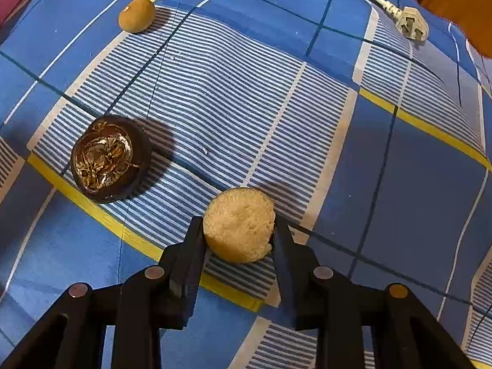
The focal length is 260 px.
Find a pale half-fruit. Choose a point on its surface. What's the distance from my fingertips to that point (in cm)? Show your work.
Where the fingertips would meet: at (239, 226), depth ≈ 12.9 cm
Pale half-fruit: at (238, 223), depth ≈ 10.4 cm
Ahead = object depth - fingertip depth = 10.4 - 12.9 = -2.5 cm
Right of the fingertips ≈ 0.0 cm
Down from the fingertips ≈ -0.8 cm
Distance = √(ahead² + right² + down²) = √((-2.5)² + 0.0² + (-0.8)²) = 2.6 cm
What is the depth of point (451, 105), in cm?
14.8
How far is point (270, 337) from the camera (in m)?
0.107
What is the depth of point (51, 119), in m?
0.136
